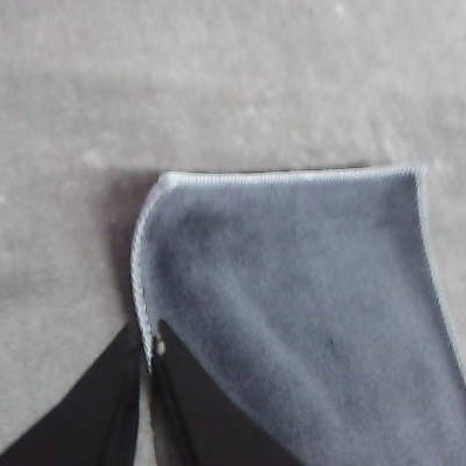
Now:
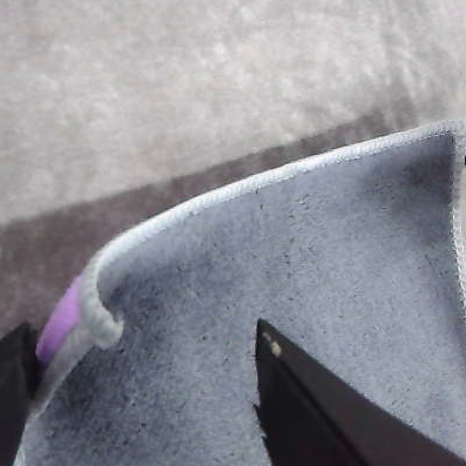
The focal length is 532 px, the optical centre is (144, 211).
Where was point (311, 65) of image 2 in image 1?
[312, 127]
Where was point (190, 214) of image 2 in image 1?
[230, 185]
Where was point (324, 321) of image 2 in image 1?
[321, 277]
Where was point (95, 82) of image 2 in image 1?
[179, 116]
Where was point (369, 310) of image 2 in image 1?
[356, 281]
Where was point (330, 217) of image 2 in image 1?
[325, 215]
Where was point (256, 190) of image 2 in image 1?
[271, 184]
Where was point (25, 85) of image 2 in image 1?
[143, 112]
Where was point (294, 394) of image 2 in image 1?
on the gripper
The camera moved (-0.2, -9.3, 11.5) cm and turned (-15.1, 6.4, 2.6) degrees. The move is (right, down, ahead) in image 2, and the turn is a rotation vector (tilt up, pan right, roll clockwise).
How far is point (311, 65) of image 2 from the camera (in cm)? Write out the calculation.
Match in image 1: (312, 127)
Lens distortion: small
Corrected for the turn = (312, 127) rotated by (15.1, -6.4, -2.6) degrees = (252, -29)
Disparity in y = -29 - 65 = -94 px
Pixels from centre = -29 - 211 = -240 px
Depth = (focal length * move down - pixels from centre * move ahead) / disparity = (532 * (-9.3) - (-240) * 11.5) / (-94) = (-4947.6 - (-2760)) / (-94) = -2187.6 / (-94) = 23.3 cm
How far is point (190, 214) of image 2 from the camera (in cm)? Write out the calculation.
Match in image 1: (230, 185)
Lens distortion: small
Corrected for the turn = (230, 185) rotated by (15.1, -6.4, -2.6) degrees = (168, 38)
Disparity in y = 38 - 214 = -176 px
Pixels from centre = 38 - 211 = -173 px
Depth = (focal length * move down - pixels from centre * move ahead) / disparity = (532 * (-9.3) - (-173) * 11.5) / (-176) = (-4947.6 - (-1989.5)) / (-176) = -2958.1 / (-176) = 16.8 cm
